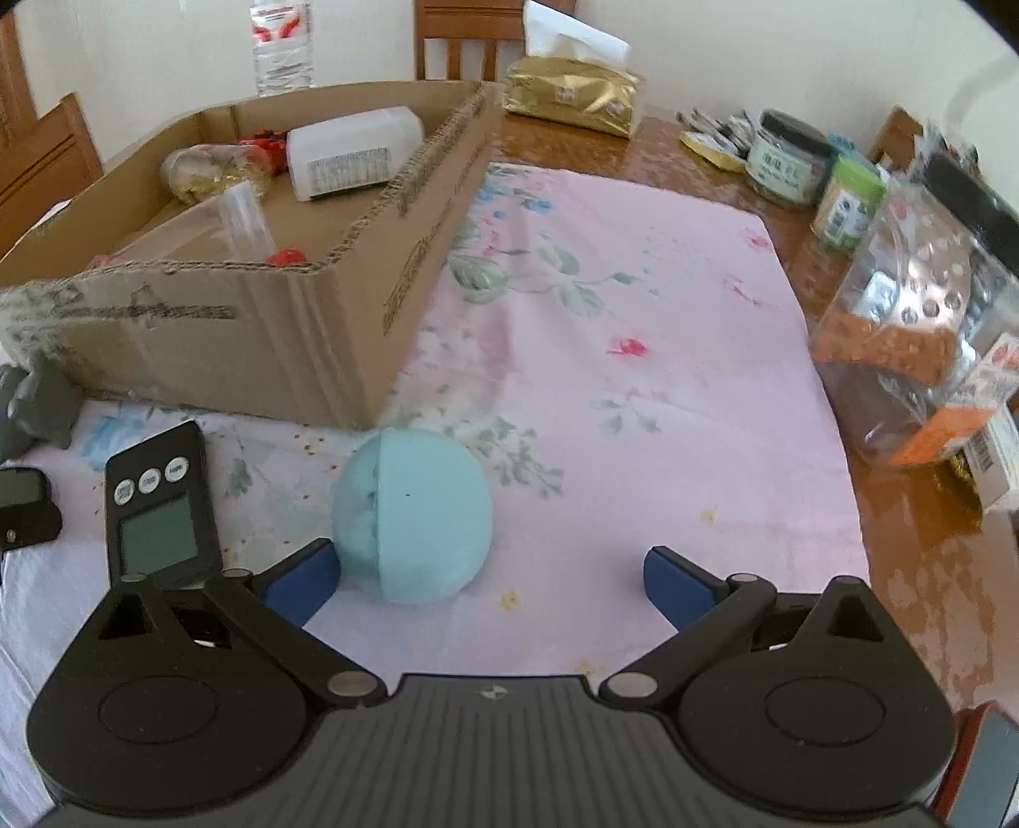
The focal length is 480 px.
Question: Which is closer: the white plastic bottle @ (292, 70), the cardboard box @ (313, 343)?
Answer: The cardboard box is closer.

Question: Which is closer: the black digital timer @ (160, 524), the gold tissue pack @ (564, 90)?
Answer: The black digital timer is closer.

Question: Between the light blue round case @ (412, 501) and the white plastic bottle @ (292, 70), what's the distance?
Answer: Estimated: 49.9 cm.

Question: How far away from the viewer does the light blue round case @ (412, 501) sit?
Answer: Looks like 12.4 cm.

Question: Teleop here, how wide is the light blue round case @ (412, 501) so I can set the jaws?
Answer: Probably around 4.5 cm.

